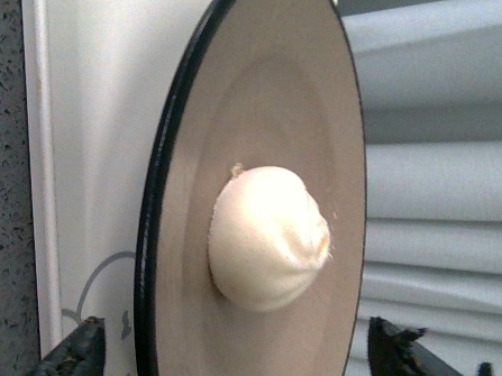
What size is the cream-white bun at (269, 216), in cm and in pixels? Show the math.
True span ≈ 5.7 cm
Edges: (264, 311), (273, 166)
Span in the image = √((273 − 264)² + (311 − 166)²) = 145 px
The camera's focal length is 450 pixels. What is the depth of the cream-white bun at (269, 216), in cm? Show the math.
Depth = focal length × true span ÷ span in the image = 450 × 5.7 ÷ 145 = 17.7 cm
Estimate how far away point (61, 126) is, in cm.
14.0
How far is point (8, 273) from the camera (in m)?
0.132
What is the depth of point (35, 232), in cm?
13.2
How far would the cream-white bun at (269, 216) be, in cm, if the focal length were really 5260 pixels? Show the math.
Depth = focal length × true span ÷ span in the image = 5260 × 5.7 ÷ 145 = 206.8 cm
